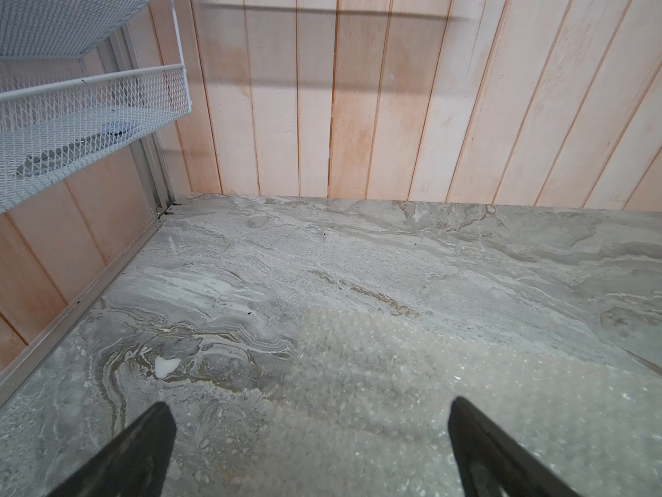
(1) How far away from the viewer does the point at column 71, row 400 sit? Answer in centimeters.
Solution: 18.9 cm
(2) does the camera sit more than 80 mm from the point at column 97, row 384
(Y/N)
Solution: Y
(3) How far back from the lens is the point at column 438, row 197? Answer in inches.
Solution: 18.6 in
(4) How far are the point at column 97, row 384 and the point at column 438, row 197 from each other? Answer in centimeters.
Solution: 48.1 cm
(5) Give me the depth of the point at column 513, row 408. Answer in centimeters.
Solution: 20.7 cm
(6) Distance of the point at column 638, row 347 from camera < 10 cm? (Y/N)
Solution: N
